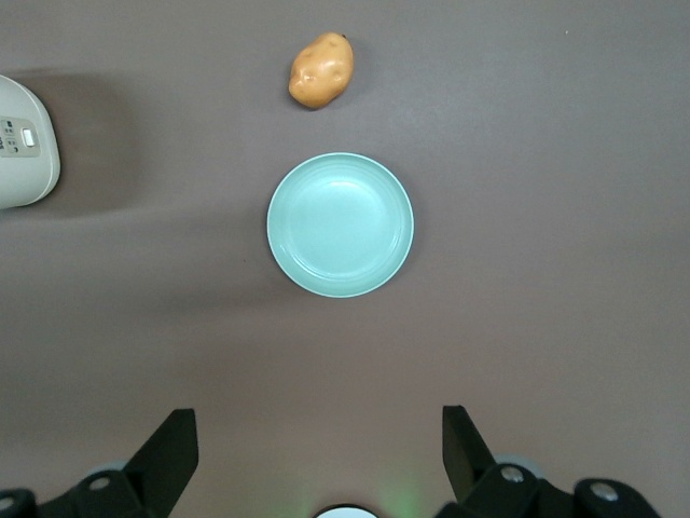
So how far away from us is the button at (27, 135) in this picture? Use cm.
47.0 cm.
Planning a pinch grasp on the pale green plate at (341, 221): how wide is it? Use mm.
194 mm.
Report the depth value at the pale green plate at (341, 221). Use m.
0.563 m.
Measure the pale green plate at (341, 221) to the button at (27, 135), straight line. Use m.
0.379 m.
